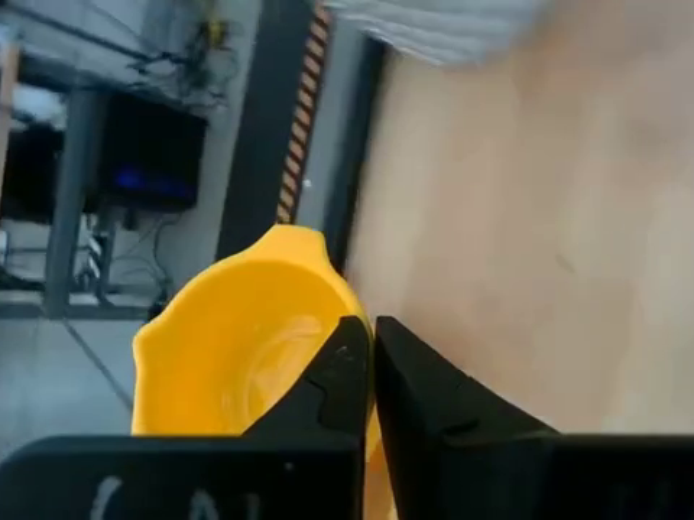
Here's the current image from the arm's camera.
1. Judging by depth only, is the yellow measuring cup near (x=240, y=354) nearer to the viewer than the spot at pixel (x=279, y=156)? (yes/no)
Yes.
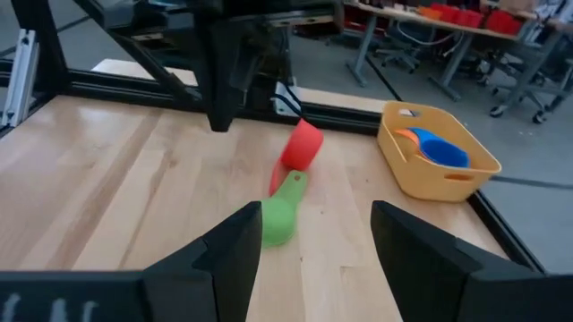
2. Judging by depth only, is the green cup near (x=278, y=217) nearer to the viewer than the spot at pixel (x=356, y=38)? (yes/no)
Yes.
